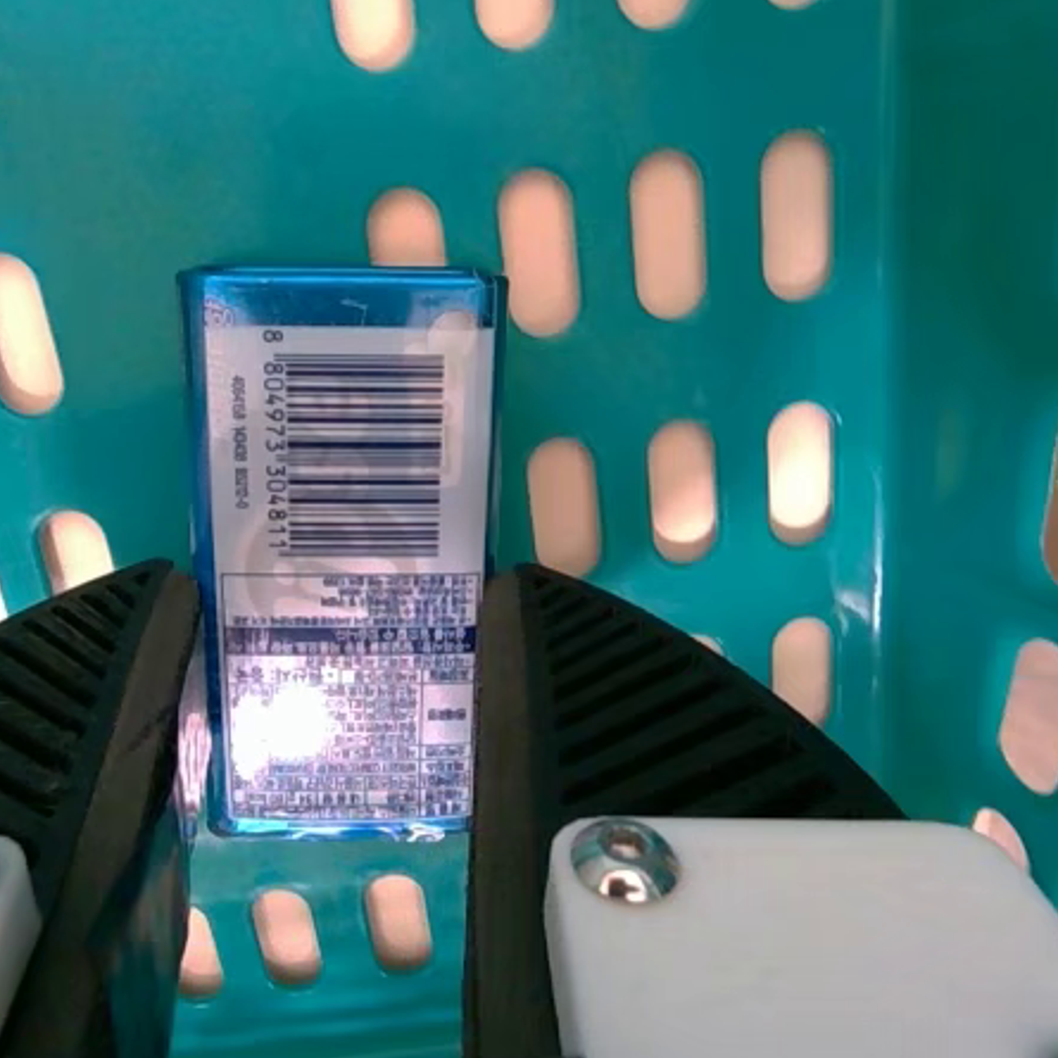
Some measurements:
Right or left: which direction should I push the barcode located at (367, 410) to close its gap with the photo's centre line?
right

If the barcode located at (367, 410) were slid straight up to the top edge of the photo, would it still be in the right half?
no

